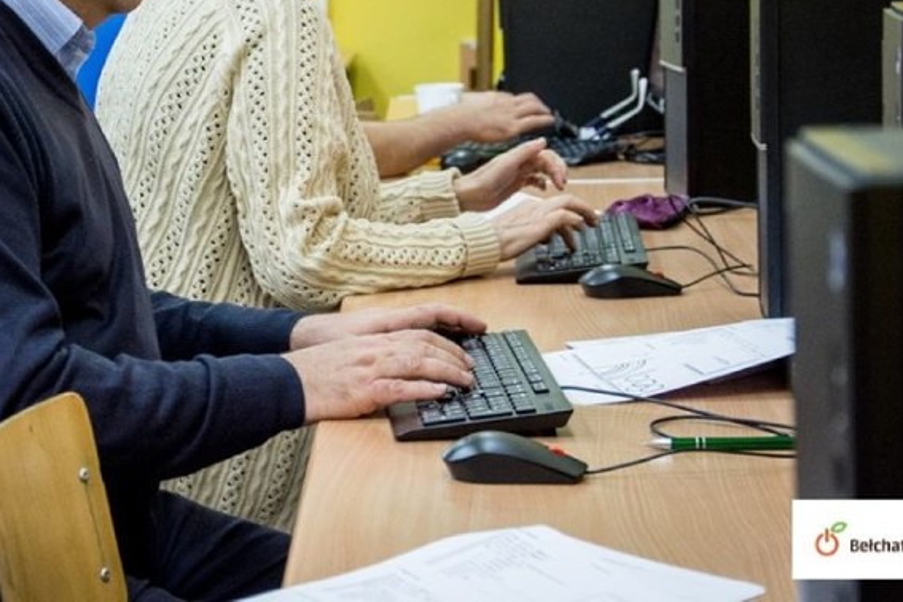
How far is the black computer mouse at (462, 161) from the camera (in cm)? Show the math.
Edges: (441, 169), (484, 147)
Real size ~ 8.6 cm
Apparent size = sqrt((484 - 441)**2 + (169 - 147)**2) = 48 px
Focal length ~ 1780 px
Distance from the camera = focal length * real size / apparent size = 1780 * 8.6 / 48 = 318.9 cm
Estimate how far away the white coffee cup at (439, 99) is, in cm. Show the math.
Edges: (414, 99), (465, 91)
Real size ~ 11.5 cm
Apparent size = sqrt((465 - 414)**2 + (99 - 91)**2) = 52 px
Distance from the camera = focal length * real size / apparent size = 1780 * 11.5 / 52 = 393.7 cm
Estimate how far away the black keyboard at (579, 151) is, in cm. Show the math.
Edges: (550, 148), (619, 148)
Real size ~ 12.5 cm
Apparent size = 619 - 550 = 69 px
Distance from the camera = focal length * real size / apparent size = 1780 * 12.5 / 69 = 322.5 cm
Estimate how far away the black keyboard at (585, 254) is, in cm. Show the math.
Edges: (515, 264), (642, 238)
Real size ~ 16.6 cm
Apparent size = sqrt((642 - 515)**2 + (264 - 238)**2) = 130 px
Distance from the camera = focal length * real size / apparent size = 1780 * 16.6 / 130 = 227.3 cm
